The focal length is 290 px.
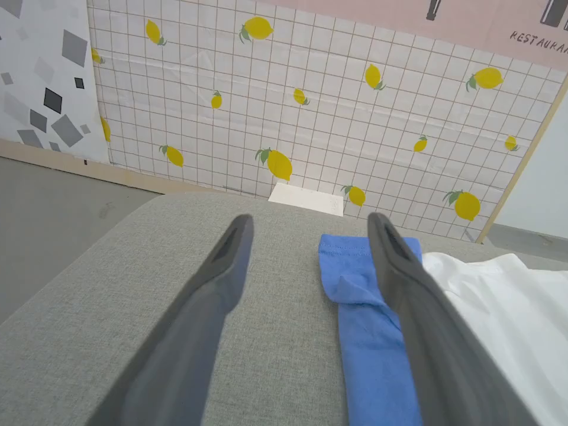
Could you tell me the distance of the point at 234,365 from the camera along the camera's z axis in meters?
0.209

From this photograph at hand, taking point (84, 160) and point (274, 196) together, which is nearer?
point (274, 196)

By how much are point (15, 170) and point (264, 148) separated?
934 mm

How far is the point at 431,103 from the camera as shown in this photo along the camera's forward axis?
734 millimetres

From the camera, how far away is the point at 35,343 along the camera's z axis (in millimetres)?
209

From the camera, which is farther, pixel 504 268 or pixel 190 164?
pixel 190 164

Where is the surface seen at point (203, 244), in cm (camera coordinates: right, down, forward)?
(-8.7, 3.4, 32.1)

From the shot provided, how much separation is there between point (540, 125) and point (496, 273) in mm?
649

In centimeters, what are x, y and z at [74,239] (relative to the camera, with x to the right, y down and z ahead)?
(-57.7, 7.4, 81.8)

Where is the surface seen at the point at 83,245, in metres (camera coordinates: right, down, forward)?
(-0.541, 0.087, 0.804)

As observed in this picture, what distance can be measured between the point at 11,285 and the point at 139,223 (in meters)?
0.576

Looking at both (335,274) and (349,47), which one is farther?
(349,47)

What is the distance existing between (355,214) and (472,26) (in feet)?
1.895

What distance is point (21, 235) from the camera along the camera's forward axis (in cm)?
80.7

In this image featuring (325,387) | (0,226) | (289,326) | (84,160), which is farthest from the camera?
(84,160)

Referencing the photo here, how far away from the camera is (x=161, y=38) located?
768 mm

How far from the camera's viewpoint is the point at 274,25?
70.7cm

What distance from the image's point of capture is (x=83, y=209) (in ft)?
3.051

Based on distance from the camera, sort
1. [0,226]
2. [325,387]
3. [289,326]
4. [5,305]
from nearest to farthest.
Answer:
[325,387] < [289,326] < [5,305] < [0,226]

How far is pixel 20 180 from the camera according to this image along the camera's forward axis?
3.331 feet

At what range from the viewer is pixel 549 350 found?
237 mm

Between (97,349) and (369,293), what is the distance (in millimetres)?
203

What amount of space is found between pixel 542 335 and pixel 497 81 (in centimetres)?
68.6
